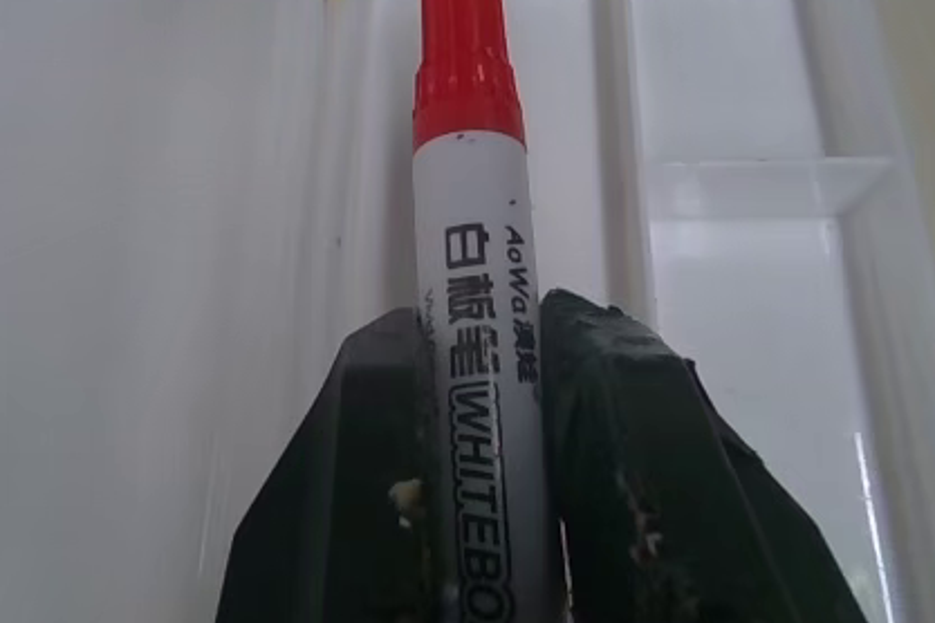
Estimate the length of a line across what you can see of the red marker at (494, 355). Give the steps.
Real size ≈ 1.0 cm
Edge pixels: (433, 358), (536, 353)
Size in pixels = √((536 − 433)² + (358 − 353)²) = 103 px
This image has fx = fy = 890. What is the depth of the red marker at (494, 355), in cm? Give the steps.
Distance from the camera = focal length × real size ÷ size in pixels = 890 × 1.0 ÷ 103 = 8.6 cm
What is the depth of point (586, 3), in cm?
19.1
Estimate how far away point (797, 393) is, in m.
0.15
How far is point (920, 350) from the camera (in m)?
0.15
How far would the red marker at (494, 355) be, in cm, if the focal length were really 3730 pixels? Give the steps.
Distance from the camera = focal length × real size ÷ size in pixels = 3730 × 1.0 ÷ 103 = 36.2 cm
